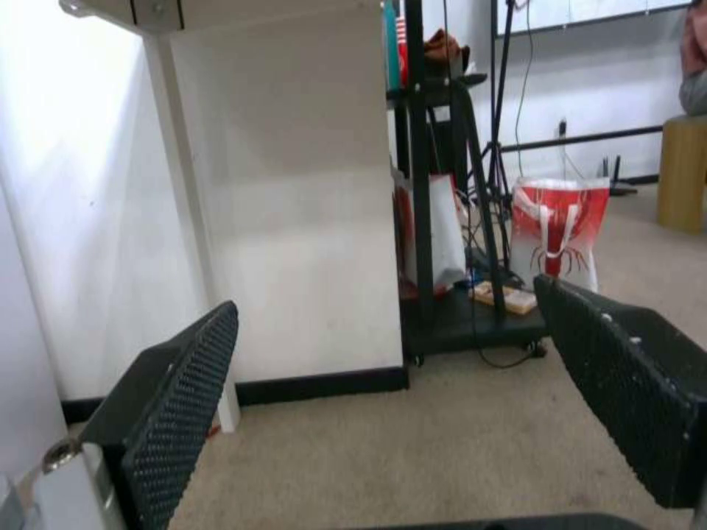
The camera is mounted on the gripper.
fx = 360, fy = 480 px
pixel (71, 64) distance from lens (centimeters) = 77.8
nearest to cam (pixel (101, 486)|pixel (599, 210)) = pixel (101, 486)
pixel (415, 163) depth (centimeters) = 91.9
